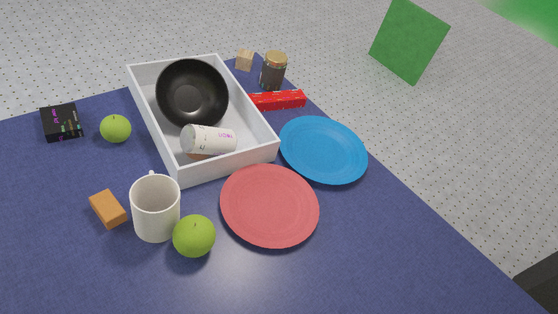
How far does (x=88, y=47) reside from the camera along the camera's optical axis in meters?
2.24

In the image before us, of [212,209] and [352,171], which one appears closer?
[212,209]

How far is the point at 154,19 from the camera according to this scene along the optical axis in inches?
102.90

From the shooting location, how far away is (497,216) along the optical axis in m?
2.03

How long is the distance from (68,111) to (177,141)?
0.848 ft

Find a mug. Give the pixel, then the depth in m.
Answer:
[155,199], 0.742 m

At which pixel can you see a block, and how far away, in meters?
(108, 209), 0.699 meters

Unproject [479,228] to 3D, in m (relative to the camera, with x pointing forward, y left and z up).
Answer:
(1.938, -1.095, -0.390)

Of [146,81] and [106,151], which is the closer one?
[106,151]

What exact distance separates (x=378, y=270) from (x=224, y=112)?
0.54 meters

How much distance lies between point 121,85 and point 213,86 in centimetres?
135.5

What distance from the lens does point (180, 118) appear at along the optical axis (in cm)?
93.2

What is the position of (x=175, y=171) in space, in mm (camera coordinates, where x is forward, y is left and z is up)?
(764, 224, -32)

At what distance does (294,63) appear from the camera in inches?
103.37

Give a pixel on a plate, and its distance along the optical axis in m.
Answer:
[269, 205], 0.821 m

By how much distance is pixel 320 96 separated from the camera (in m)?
2.42

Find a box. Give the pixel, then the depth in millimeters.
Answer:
[61, 123], 818 millimeters

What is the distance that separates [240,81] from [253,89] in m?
0.05

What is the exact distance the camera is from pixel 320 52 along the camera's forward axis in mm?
2811

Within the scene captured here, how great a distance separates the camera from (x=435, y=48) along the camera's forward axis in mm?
2515

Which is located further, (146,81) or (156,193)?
(146,81)
